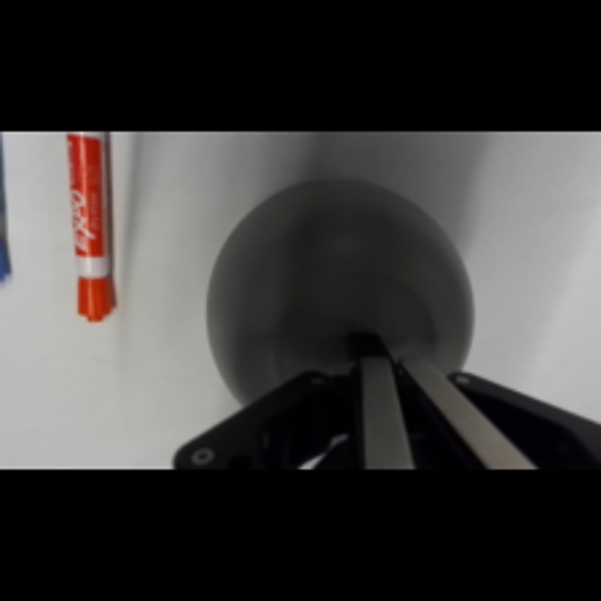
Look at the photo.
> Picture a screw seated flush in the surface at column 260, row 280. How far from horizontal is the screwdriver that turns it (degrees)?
around 47°
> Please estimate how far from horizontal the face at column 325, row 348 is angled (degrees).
around 14°
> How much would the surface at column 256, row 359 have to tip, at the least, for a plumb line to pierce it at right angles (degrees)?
around 33°
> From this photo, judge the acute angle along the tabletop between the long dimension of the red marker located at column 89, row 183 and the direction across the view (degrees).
around 84°
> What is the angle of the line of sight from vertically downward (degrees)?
around 15°
